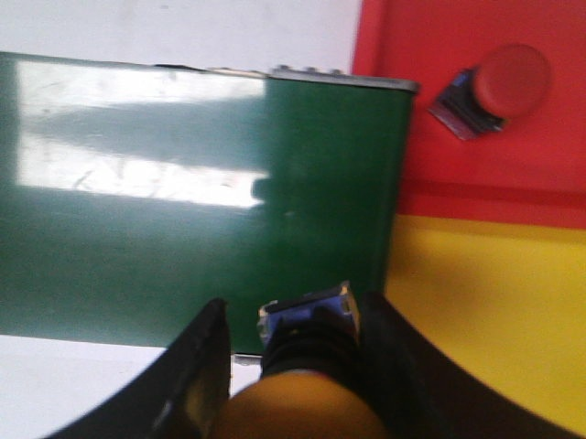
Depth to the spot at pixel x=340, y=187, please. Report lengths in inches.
9.4
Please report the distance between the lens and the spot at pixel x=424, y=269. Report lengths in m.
0.307
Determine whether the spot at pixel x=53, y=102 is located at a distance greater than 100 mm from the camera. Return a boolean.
true
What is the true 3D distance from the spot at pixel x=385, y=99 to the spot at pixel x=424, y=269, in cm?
12.8
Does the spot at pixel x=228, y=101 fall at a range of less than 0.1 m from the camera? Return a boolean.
false
